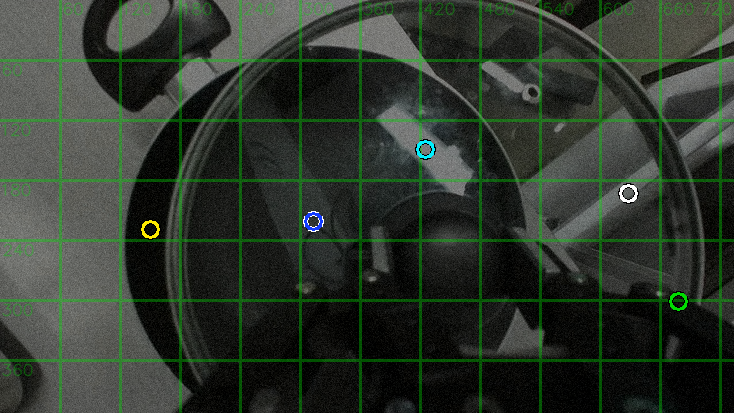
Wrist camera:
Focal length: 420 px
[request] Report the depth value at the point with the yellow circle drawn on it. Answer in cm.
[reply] 26.3
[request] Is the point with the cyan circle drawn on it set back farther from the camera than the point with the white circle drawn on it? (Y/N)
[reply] N
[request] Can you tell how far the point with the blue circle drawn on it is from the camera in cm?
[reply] 20.8
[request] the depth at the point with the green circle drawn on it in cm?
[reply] 11.4
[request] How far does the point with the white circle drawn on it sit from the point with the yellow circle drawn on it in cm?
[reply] 81.8
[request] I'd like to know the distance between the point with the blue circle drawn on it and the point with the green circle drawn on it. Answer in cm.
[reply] 14.7
